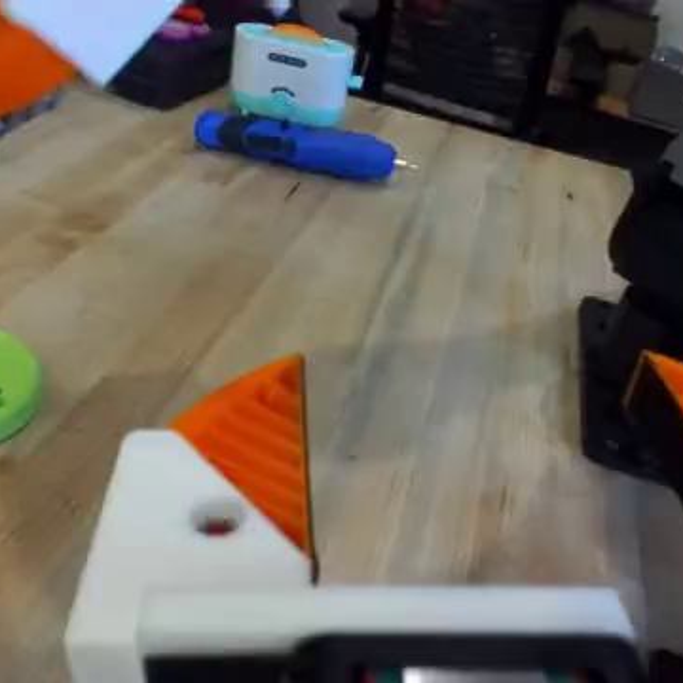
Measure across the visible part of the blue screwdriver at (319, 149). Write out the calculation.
Real size ≈ 24.5 cm
Endpoints: (196, 127), (414, 167)
Size in pixels = √((414 - 196)² + (167 - 127)²) = 222 px
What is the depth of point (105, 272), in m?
0.501
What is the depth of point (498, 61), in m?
1.742
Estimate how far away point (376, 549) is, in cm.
34.8
